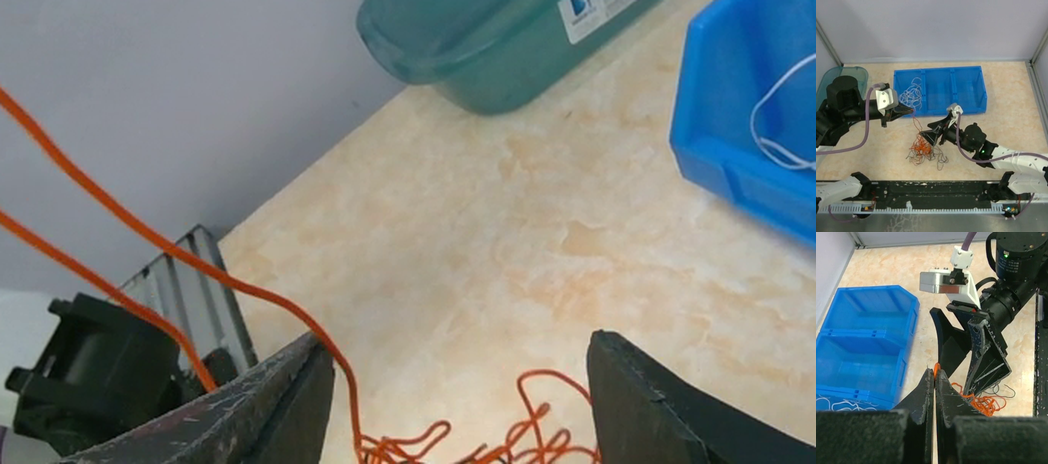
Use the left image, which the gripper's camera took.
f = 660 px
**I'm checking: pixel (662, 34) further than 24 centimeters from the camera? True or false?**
true

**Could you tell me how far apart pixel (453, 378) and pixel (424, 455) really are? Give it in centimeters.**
5.1 centimeters

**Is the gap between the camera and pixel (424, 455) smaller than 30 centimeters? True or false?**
false

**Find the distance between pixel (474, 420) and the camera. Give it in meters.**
0.392 meters

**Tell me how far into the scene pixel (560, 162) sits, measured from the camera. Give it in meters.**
0.495 meters

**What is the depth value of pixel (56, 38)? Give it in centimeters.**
61.3 centimeters

